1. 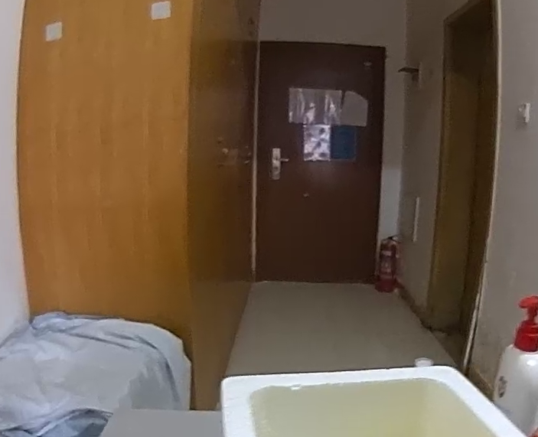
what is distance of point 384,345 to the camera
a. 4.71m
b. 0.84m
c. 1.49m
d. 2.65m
d
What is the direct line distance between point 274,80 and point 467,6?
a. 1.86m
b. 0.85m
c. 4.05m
a
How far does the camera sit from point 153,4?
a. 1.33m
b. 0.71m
a
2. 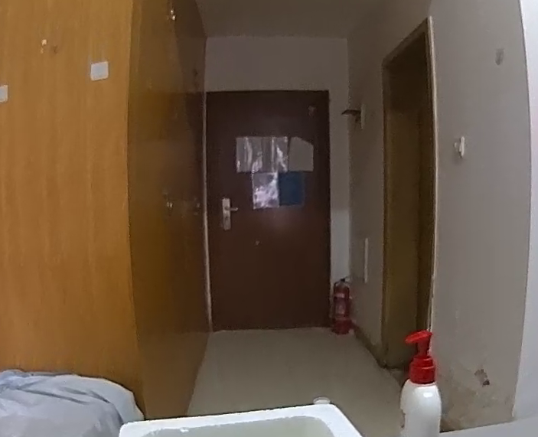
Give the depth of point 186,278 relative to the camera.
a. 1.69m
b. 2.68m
b
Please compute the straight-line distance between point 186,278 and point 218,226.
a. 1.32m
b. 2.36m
a
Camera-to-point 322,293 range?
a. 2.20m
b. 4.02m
b
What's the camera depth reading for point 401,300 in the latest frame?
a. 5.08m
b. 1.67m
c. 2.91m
c
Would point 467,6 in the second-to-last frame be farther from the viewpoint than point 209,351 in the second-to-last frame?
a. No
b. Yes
b
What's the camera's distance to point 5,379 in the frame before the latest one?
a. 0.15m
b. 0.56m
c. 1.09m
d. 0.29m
c
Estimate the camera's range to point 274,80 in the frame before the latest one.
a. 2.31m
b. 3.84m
b
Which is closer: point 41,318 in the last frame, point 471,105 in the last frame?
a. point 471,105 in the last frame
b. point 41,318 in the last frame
b
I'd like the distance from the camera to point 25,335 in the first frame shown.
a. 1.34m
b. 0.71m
a
